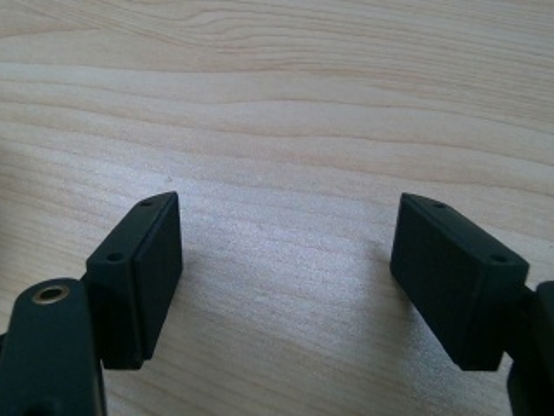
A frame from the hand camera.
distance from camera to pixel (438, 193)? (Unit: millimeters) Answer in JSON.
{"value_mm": 127}
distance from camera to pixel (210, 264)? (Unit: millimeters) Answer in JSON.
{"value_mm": 110}
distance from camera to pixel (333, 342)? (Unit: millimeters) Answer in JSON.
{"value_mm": 101}
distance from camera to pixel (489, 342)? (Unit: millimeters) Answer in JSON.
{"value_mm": 71}
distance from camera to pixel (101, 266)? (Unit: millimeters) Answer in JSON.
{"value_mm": 63}
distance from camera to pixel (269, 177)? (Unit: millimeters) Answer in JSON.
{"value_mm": 125}
